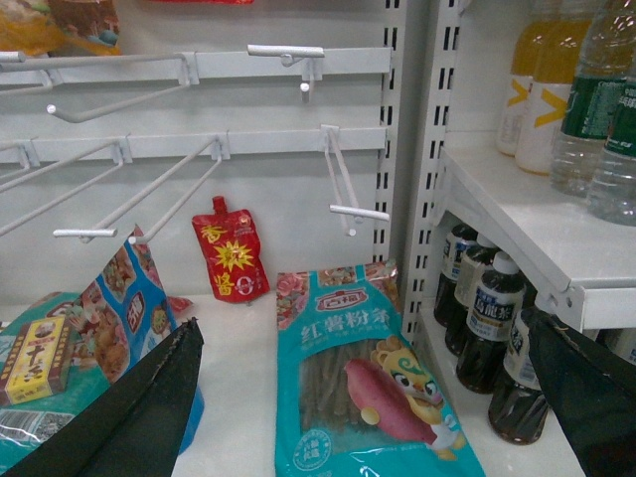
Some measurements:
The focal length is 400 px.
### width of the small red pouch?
9.0cm

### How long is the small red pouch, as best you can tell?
17.8cm

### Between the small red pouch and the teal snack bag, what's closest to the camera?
the teal snack bag

